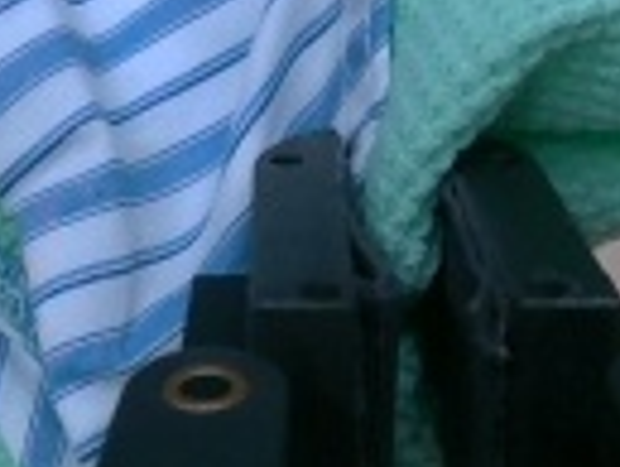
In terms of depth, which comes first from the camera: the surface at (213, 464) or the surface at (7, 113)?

surface at (213, 464)

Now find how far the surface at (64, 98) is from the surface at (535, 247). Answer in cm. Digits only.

5.5

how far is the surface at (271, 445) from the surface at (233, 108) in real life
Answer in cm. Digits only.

5.5

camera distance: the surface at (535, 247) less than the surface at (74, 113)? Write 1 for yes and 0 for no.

1

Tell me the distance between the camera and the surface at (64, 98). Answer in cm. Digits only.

11.0

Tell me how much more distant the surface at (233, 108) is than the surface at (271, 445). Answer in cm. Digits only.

4.8

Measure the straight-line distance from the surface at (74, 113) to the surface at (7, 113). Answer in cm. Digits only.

0.8

